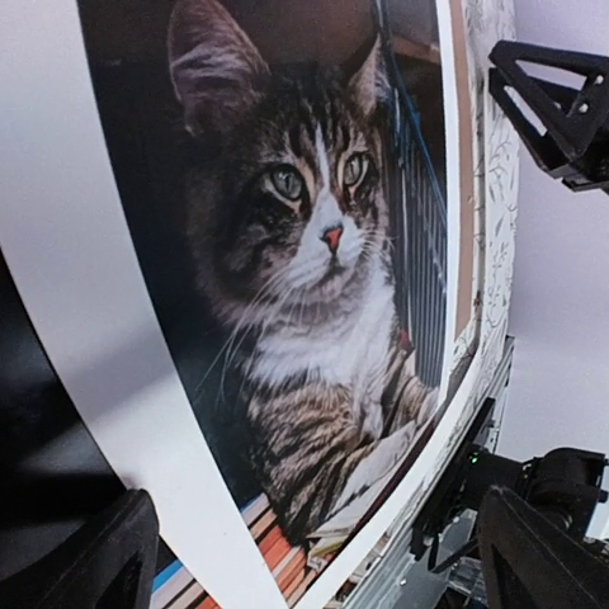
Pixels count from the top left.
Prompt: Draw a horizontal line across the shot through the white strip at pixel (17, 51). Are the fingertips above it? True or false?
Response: False

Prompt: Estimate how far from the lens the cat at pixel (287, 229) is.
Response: Around 12.3cm

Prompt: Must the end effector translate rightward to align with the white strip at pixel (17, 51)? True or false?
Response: False

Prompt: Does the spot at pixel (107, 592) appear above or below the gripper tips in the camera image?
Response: Below

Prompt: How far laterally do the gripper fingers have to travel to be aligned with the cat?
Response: 0.9cm to the left

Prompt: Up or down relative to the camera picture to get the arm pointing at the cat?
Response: Up

